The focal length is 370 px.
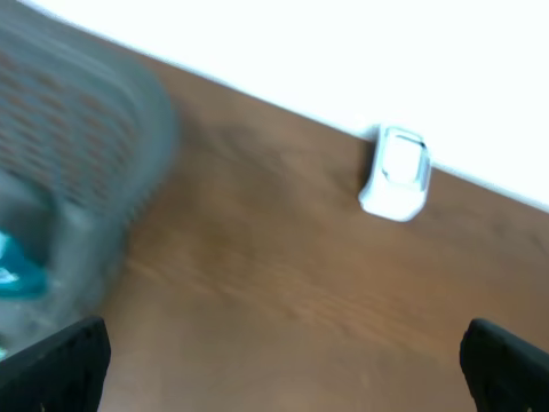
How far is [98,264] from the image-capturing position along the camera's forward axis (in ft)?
0.932

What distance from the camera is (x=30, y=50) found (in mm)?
268

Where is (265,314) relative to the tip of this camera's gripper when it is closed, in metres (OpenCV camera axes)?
(-0.012, 0.110, 0.400)

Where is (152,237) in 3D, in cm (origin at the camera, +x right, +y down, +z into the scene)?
(-16.1, 4.1, 49.5)

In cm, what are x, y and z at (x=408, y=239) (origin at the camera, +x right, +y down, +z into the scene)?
(22.5, 5.6, 61.6)

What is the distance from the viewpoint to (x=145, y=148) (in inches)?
9.72

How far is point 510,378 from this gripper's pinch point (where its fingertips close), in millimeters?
51

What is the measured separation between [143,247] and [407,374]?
404 mm

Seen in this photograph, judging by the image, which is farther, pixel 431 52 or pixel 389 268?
pixel 389 268

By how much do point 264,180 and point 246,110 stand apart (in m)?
0.135

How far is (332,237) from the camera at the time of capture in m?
0.575

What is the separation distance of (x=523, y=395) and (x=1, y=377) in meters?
0.096

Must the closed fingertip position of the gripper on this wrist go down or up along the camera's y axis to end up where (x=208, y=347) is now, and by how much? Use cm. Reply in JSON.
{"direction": "down", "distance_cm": 14.0}

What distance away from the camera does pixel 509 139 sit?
60.3 cm

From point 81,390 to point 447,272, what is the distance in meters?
0.627

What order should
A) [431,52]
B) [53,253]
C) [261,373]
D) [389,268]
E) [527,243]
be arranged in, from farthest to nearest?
[527,243], [389,268], [431,52], [261,373], [53,253]

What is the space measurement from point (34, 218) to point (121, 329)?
0.534ft

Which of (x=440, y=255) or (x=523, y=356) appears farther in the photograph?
(x=440, y=255)

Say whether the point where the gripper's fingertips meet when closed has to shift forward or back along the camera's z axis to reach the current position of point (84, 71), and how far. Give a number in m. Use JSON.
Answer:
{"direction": "forward", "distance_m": 0.171}

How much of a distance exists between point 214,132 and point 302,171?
15.5 cm

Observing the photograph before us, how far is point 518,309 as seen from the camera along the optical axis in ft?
2.049

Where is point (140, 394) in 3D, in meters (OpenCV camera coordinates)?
(-0.150, 0.211, 0.416)

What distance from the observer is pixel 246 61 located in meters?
0.590

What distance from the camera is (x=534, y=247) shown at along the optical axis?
2.293 ft

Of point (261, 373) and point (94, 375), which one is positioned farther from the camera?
point (261, 373)

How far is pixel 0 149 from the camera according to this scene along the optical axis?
1.272 feet

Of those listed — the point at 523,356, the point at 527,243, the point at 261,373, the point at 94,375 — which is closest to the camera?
the point at 523,356
